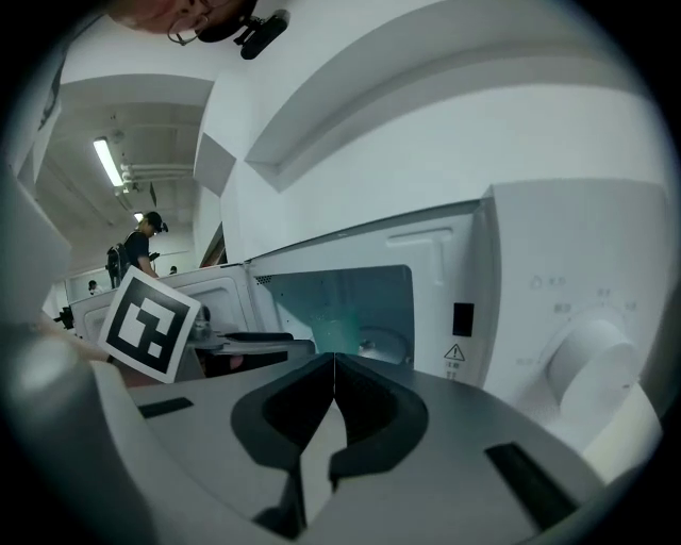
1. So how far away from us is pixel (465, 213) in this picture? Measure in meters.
0.069 meters.
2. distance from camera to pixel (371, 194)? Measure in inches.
15.4 inches.
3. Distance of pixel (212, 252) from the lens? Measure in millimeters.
1957 millimeters.
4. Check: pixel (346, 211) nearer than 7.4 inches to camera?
No.
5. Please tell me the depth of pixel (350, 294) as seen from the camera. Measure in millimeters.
471 millimeters.
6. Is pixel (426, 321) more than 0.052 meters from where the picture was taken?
Yes.
